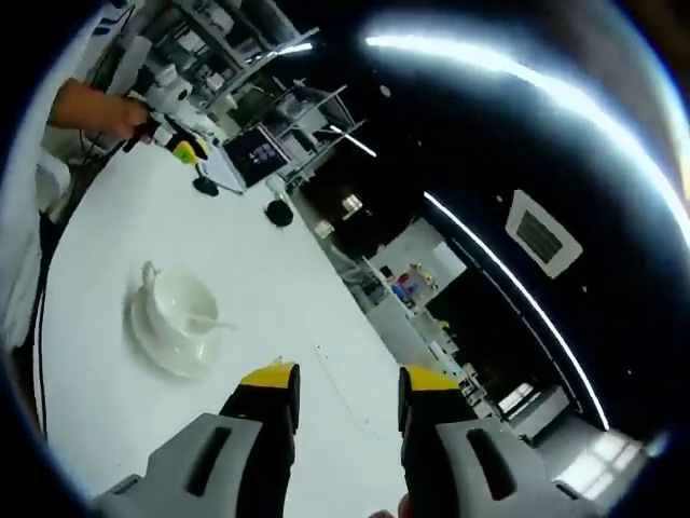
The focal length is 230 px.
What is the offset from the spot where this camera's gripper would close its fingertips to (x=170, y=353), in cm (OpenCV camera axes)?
(-23.1, 6.0, 7.1)

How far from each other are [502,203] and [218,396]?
308.9 cm

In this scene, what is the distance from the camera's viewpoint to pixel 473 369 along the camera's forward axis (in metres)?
4.226

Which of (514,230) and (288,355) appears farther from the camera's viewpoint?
(514,230)

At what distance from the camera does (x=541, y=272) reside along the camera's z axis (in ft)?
7.515

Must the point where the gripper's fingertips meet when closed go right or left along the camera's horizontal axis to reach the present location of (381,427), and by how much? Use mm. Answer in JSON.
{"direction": "right", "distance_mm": 71}

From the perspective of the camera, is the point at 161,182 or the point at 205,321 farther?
the point at 161,182

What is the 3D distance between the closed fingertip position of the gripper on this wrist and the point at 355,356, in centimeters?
62.2

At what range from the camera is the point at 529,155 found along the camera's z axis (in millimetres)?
1404

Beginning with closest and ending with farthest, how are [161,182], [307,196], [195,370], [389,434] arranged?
[195,370] < [161,182] < [389,434] < [307,196]

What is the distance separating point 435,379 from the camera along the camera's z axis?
0.088 meters

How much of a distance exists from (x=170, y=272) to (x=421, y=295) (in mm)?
4149

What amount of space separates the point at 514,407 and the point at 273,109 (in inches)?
315.50

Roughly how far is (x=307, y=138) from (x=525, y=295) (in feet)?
13.193

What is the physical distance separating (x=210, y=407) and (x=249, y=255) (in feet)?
1.469

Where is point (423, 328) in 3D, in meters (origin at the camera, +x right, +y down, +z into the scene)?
(1.005, 0.926, 2.882)

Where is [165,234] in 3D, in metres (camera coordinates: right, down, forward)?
(-0.353, -0.049, 0.331)

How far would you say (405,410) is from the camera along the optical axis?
0.078 m

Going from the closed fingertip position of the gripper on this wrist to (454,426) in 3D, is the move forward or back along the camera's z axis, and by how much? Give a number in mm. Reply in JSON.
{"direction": "back", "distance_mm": 74}

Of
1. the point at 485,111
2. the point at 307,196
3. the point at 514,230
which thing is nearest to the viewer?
the point at 485,111

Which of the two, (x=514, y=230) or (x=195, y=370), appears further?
(x=514, y=230)

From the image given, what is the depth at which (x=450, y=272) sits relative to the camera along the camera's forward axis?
13.191ft

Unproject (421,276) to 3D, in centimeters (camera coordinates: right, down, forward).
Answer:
(134.3, 30.7, 410.7)

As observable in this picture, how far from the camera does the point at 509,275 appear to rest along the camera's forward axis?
10.366 ft

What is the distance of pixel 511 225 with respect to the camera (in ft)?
7.319

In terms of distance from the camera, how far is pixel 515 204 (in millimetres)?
1898

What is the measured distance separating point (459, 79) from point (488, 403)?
19.876ft
